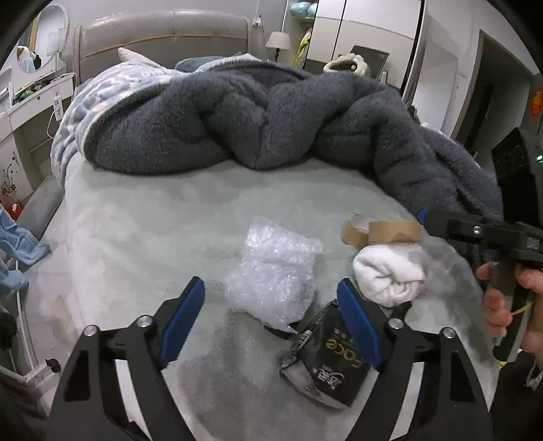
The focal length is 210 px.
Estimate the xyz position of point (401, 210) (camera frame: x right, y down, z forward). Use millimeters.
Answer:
(205, -22, 277)

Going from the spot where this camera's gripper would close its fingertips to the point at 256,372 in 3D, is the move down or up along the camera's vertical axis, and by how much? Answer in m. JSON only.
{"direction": "down", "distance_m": 0.067}

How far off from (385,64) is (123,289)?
7.207 feet

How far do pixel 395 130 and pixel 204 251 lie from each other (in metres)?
0.286

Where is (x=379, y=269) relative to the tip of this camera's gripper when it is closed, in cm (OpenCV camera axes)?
(9.1, 0.2, 2.1)

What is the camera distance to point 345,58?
1.314m

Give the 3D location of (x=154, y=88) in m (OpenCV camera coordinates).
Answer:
(-0.183, -0.218, 0.243)

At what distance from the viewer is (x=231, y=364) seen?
11.9cm

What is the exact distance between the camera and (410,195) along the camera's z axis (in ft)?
0.887

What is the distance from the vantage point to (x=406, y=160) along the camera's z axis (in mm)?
257

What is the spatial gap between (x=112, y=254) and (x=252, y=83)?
0.317 meters

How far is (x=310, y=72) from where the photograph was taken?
187.0 centimetres

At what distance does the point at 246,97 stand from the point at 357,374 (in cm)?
32.7

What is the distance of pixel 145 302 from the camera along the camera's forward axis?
0.142m

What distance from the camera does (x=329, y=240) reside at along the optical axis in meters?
0.211

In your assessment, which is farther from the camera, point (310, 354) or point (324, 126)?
point (324, 126)

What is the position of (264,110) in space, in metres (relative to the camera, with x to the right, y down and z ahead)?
(-0.008, -0.179, 0.292)

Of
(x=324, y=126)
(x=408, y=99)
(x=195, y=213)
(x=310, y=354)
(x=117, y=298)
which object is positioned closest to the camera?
(x=310, y=354)

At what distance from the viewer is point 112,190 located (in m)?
0.227

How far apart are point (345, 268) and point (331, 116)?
221 millimetres

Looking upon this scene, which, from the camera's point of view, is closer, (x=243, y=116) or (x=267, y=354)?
(x=267, y=354)

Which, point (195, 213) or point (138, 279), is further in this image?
point (195, 213)

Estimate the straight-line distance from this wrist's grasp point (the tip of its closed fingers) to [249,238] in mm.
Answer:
40

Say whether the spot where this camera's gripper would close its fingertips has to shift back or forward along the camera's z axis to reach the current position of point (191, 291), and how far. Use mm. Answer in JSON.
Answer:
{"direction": "back", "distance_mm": 38}

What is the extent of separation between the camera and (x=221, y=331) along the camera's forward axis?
135 mm

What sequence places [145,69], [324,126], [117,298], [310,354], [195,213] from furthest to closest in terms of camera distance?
[145,69], [324,126], [195,213], [117,298], [310,354]

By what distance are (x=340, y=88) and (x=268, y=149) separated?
0.152 m
